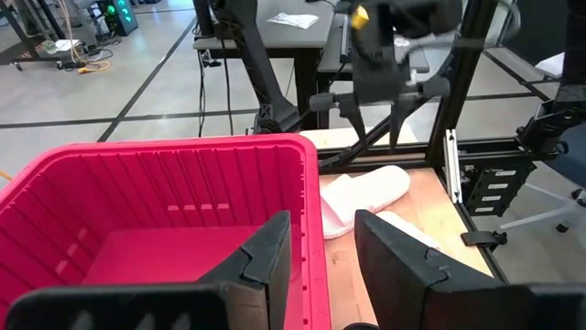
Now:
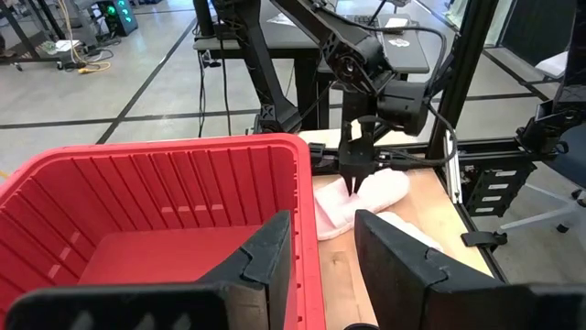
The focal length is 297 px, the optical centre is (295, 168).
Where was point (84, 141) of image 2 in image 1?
[88, 140]
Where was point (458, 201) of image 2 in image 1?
[458, 200]
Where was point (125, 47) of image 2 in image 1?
[125, 46]
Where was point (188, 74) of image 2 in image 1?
[187, 74]
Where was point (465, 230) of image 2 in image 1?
[465, 230]
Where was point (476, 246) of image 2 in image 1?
[476, 245]
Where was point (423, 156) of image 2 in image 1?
[423, 155]
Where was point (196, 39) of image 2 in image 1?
[196, 39]
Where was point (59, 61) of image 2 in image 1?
[59, 61]
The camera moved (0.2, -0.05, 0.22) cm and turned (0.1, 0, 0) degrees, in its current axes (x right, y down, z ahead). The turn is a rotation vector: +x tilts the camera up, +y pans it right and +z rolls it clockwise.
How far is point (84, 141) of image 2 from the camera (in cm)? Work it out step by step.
Same point in image 1: (88, 140)
Lens distortion: small
Corrected for the turn = (88, 140) rotated by (-0.1, 0, 0) degrees = (88, 141)
Shift in x = 88 - 84 = 4 px, too small to triangulate
Estimated depth ~ 253.1 cm
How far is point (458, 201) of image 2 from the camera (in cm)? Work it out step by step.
Same point in image 1: (458, 200)
Lens distortion: small
Corrected for the turn = (458, 200) rotated by (-0.1, 0, 0) degrees = (458, 201)
Shift in x = 458 - 458 = 0 px, too small to triangulate
Estimated depth ~ 60.9 cm
